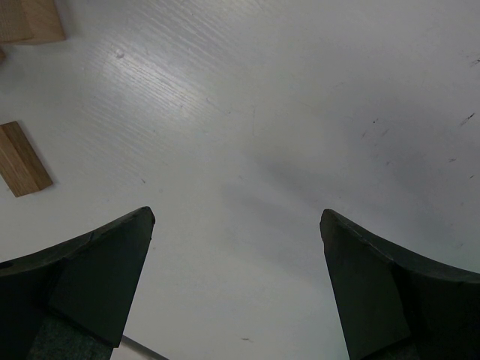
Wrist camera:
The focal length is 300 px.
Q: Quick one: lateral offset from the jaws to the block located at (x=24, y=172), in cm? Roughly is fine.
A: Best guess: 18 cm left.
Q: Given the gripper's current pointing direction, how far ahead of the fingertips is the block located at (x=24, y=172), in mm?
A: About 77 mm along the axis.
